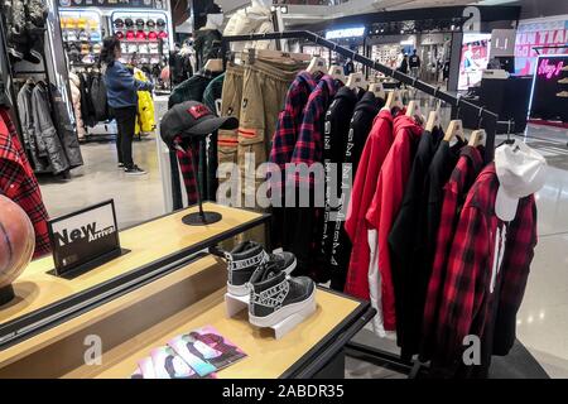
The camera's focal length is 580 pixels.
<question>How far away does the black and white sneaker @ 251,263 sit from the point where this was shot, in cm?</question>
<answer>187.0 centimeters</answer>
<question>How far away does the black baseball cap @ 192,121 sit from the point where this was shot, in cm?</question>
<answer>202.2 centimeters</answer>
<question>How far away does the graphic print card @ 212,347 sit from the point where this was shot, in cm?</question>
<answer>175.9 centimeters</answer>
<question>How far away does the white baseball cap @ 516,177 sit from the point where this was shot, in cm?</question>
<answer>183.2 centimeters</answer>
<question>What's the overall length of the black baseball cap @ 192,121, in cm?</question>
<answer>26.5 centimeters</answer>
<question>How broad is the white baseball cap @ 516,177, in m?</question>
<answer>0.155 meters</answer>
